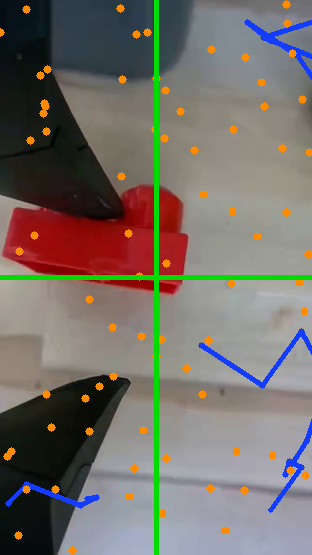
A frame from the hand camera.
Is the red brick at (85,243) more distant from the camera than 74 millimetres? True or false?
true
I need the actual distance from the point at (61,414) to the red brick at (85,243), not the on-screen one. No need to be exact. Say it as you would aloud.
fifty-six millimetres
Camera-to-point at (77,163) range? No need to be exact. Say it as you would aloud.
sixty-eight millimetres
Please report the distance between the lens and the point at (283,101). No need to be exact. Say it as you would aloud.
one hundred thirty-three millimetres
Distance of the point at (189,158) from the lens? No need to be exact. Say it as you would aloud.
one hundred thirty-four millimetres
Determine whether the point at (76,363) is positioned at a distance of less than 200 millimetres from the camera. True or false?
true
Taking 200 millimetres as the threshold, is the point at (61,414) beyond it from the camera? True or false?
false
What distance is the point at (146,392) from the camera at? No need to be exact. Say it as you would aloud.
one hundred thirty-two millimetres
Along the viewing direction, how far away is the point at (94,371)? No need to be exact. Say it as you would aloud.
one hundred thirty-three millimetres
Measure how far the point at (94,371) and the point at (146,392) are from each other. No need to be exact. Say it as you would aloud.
twenty-seven millimetres
